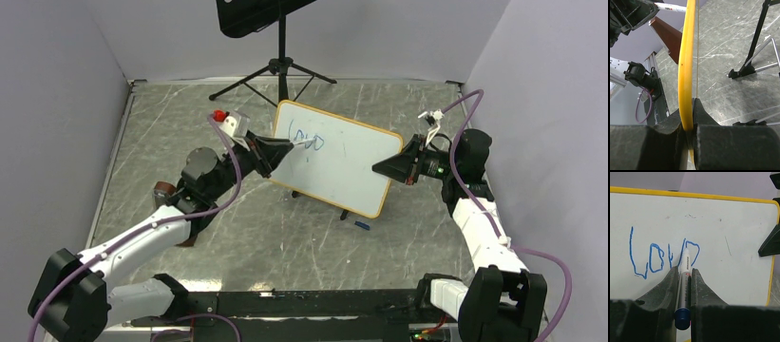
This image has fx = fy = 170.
(1) Let me know the depth of the surface at <699, 287>. Tell me briefly.
Solution: It's 101 mm away.
(2) Determine whether the surface at <669, 274> or the slim white marker at <686, 257> is closer to the camera. Tell me briefly.
Solution: The surface at <669, 274> is nearer.
(3) What's the range from the camera to the surface at <644, 209>? Tell me briefly.
Solution: It's about 174 mm away.
(4) Is the surface at <758, 317> less than 21 mm from the camera?
Solution: No
(5) Which has more distance from the camera: the surface at <643, 221> or the surface at <704, 243>? Tell me briefly.
Solution: That's the surface at <704, 243>.
